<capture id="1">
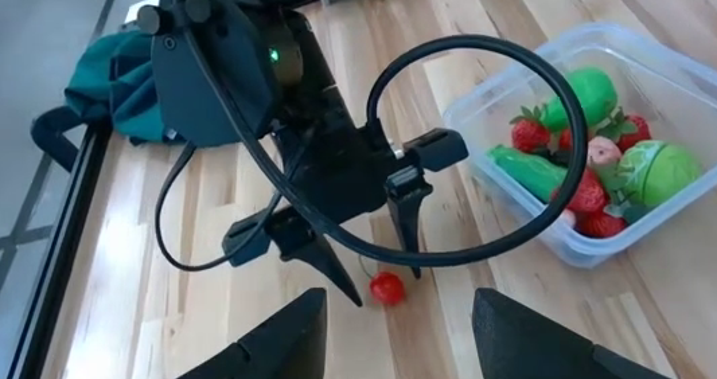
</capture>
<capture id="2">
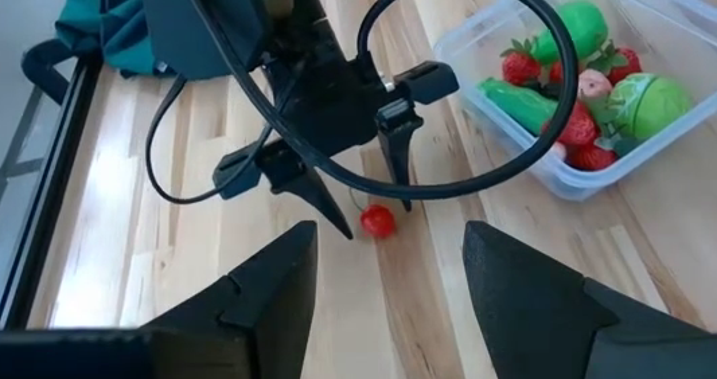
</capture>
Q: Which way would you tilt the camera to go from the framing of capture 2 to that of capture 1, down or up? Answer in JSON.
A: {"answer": "up"}
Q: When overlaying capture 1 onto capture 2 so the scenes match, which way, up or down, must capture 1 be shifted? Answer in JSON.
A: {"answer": "up"}
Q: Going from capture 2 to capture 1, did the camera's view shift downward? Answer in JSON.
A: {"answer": "no"}
